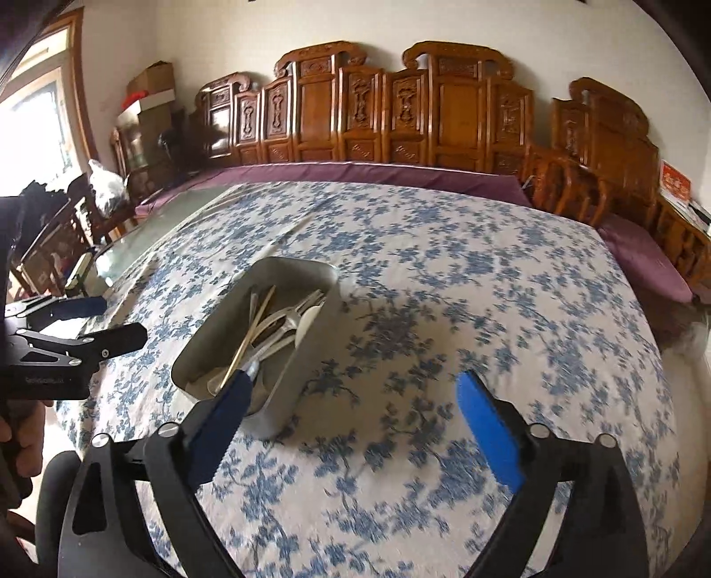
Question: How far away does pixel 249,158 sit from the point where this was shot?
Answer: Pixel 249,158 sits about 56in away.

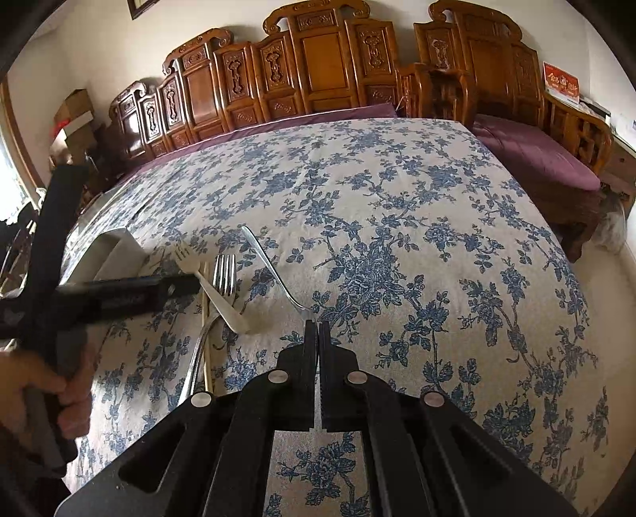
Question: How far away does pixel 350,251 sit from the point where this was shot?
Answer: Pixel 350,251 sits about 9in away.

